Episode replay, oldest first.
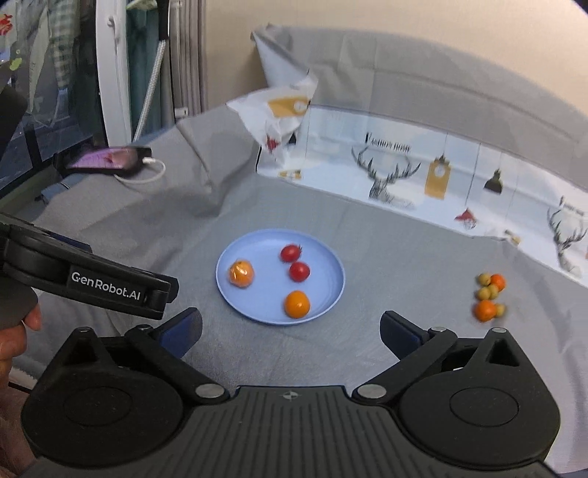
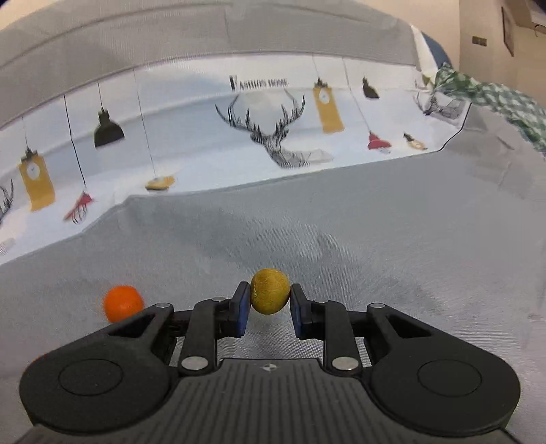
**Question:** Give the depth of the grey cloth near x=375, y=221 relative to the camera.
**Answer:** 278 mm.

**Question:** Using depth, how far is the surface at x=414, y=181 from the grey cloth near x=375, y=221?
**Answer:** 170 mm.

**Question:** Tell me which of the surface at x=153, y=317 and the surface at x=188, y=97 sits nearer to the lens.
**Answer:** The surface at x=153, y=317.

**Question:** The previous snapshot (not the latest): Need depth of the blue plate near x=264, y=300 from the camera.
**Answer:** 391 mm.

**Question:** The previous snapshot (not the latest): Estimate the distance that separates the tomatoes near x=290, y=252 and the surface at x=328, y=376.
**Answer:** 203 mm.

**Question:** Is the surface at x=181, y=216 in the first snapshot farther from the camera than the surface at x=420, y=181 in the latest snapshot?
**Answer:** Yes.

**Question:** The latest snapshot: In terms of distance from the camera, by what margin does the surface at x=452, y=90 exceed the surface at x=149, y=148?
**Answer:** 187 mm.

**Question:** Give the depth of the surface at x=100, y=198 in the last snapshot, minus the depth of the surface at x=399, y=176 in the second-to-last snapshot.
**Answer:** -361 mm.

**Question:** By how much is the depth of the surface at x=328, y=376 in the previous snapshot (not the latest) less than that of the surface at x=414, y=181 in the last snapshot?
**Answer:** 66 mm.

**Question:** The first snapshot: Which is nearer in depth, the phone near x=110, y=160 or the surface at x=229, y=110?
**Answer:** The phone near x=110, y=160.

